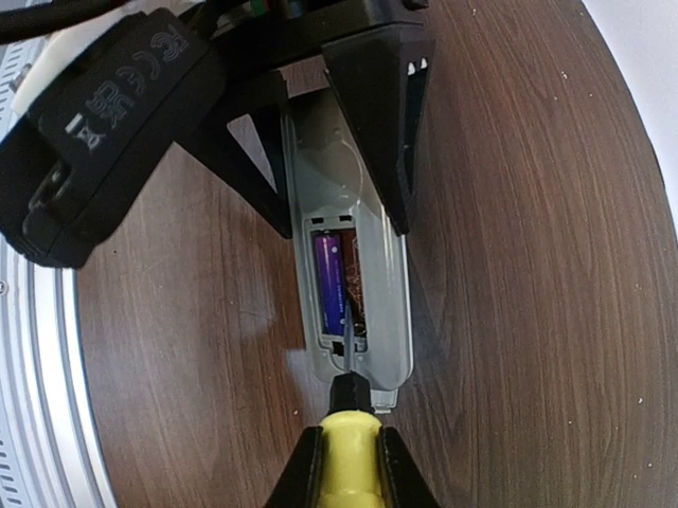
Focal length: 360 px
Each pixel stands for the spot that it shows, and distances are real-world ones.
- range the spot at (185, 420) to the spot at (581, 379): 35 centimetres.
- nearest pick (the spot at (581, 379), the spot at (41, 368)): The spot at (41, 368).
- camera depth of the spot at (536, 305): 29 centimetres.
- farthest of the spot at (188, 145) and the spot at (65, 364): The spot at (65, 364).
